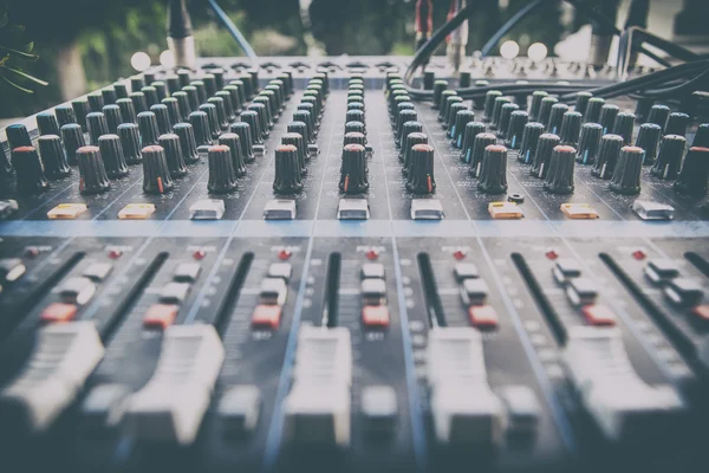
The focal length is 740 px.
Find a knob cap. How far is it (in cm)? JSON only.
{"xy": [494, 170], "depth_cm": 22.9}
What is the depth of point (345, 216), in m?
0.215
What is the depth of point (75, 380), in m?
0.154
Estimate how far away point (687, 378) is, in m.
0.158
